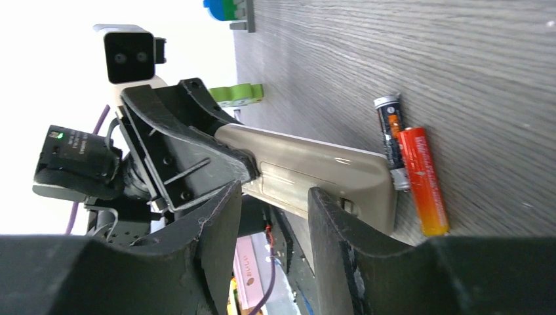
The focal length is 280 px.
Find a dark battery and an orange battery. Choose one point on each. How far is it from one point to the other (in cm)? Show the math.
Dark battery: at (387, 103), depth ~ 12.5 cm
Orange battery: at (414, 144), depth ~ 11.3 cm
Gap in the image plane ~ 2.0 cm
Depth gap = 12.5 - 11.3 = 1.2 cm
Total distance = sqrt(gap in the image plane**2 + depth gap**2) = sqrt(2.0**2 + 1.2**2) = 2.3 cm
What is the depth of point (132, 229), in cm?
30.9
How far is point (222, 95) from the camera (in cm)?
35.6
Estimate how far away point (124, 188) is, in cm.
29.2
